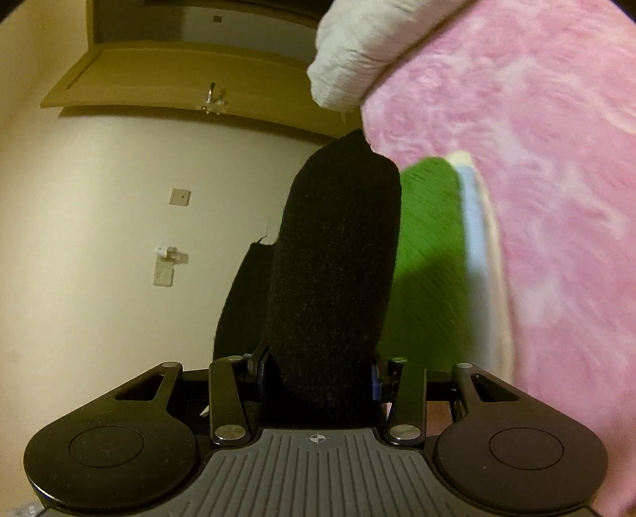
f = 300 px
What's the camera depth reading for point (132, 391)? I need it in inches. Answer in JSON.
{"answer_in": 2.8}
Would the black garment at (334, 271) be more than 2.7 in from the camera in this shot? Answer in JSON.
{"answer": true}
depth of the cream wall at (99, 238)
I need it in inches. Answer in JSON.
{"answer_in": 38.7}
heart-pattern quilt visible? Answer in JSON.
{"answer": false}
Give a pixel on a pink bedspread, and its distance along the optical axis in inches. Answer in JSON.
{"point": [536, 159], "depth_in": 10.6}
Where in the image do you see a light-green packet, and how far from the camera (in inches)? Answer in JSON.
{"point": null, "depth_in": null}
What is the distance between the camera and the quilt at (357, 51)? I need it in inches. Answer in JSON.
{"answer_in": 19.7}
